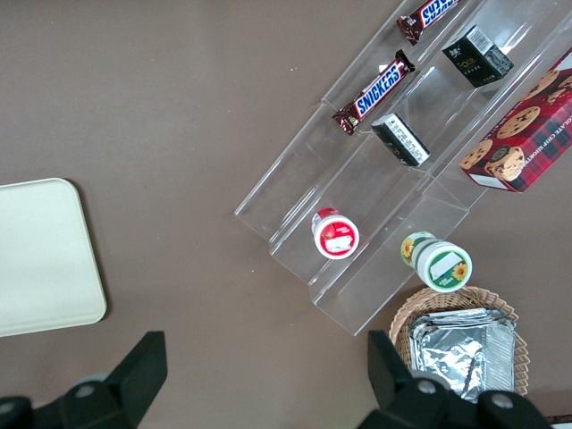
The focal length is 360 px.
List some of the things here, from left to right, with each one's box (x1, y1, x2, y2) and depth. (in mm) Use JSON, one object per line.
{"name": "clear plastic tray", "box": [236, 0, 572, 333], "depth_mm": 597}
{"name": "white red container", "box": [311, 207, 359, 259], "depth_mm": 397}
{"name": "chocolate bar", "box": [332, 50, 415, 135], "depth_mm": 514}
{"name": "chocolate bar", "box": [372, 114, 430, 166], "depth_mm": 422}
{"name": "round wicker basket", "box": [389, 286, 530, 396], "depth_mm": 633}
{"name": "white green container", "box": [401, 231, 472, 292], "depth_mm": 376}

